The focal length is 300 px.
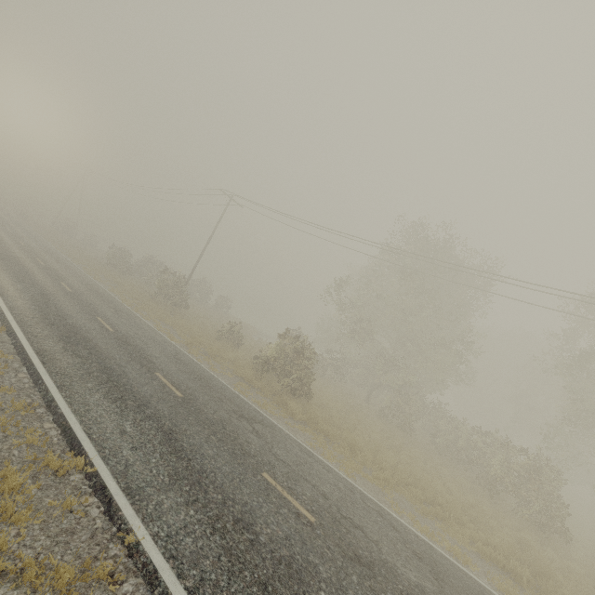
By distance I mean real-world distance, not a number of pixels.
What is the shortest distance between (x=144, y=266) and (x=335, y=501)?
34985 mm

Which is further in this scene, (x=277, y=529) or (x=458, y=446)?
(x=458, y=446)

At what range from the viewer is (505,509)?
49.8ft

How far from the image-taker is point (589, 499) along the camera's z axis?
99.5ft

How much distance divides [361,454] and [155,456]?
9.38m

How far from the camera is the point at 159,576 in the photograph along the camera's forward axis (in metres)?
4.52

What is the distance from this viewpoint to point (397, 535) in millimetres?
8328

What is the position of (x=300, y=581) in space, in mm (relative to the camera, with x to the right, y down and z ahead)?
(59, 5165, 5410)

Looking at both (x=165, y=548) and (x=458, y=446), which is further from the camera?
(x=458, y=446)

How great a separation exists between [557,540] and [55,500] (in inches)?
786

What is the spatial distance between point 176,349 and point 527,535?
58.0 ft

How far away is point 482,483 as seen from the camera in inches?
645

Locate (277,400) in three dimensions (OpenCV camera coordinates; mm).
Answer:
(-1020, 5244, 15188)

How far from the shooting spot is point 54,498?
5.09m

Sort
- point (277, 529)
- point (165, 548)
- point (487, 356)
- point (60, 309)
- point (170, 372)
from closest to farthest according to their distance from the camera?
point (165, 548) < point (277, 529) < point (170, 372) < point (60, 309) < point (487, 356)

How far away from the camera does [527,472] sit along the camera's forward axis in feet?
46.9

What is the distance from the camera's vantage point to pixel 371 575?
248 inches

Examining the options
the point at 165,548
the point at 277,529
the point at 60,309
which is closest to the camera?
the point at 165,548

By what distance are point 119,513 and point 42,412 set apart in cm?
347

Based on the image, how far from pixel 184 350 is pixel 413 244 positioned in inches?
719
